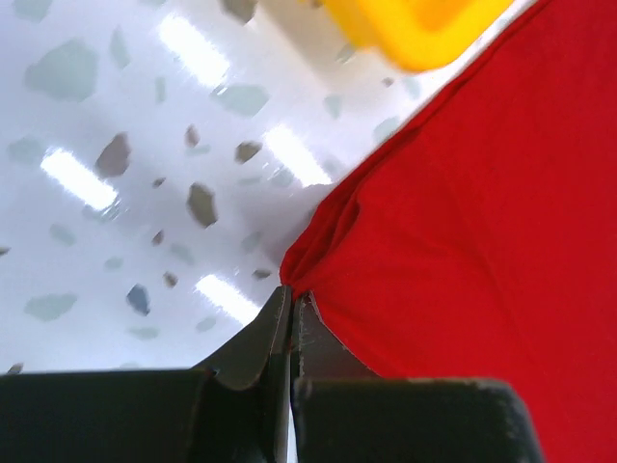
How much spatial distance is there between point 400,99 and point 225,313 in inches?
5.60

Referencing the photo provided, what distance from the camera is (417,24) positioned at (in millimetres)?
122

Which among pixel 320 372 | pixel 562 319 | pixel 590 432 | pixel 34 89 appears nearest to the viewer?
pixel 320 372

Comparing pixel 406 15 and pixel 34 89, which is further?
pixel 34 89

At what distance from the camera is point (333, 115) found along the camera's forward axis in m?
0.184

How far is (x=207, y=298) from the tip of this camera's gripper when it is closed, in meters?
0.064

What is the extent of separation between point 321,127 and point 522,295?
149 millimetres

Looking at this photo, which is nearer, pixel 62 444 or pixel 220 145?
pixel 62 444

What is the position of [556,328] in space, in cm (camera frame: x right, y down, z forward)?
(15.2, 5.9, 23.3)

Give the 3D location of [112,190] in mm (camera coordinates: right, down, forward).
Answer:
(-90, -20, 166)

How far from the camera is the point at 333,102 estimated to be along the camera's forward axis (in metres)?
0.183

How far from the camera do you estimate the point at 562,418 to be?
0.880 feet

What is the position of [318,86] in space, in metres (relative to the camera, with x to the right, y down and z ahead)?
(0.002, -0.071, 0.179)

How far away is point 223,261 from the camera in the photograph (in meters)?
0.188

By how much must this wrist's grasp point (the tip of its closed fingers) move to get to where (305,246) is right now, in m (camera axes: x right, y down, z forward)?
(0.003, -0.018, 0.042)

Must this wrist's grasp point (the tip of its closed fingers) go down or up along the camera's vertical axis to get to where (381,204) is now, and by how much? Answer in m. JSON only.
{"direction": "up", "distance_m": 0.039}

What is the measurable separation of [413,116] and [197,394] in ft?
0.619

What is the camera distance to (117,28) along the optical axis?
151 mm

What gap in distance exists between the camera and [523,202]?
0.666ft

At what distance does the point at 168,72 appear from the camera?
0.160 metres

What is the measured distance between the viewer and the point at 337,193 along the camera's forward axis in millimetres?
193

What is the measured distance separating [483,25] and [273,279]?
14.3 centimetres

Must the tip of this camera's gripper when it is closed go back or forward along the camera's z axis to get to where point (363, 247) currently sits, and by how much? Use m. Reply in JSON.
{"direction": "forward", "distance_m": 0.033}

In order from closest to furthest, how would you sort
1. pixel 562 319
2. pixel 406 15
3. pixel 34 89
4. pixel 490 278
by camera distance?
pixel 406 15, pixel 34 89, pixel 490 278, pixel 562 319

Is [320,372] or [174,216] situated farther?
[174,216]

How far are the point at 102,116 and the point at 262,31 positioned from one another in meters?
0.078

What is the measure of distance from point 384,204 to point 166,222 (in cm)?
10.5
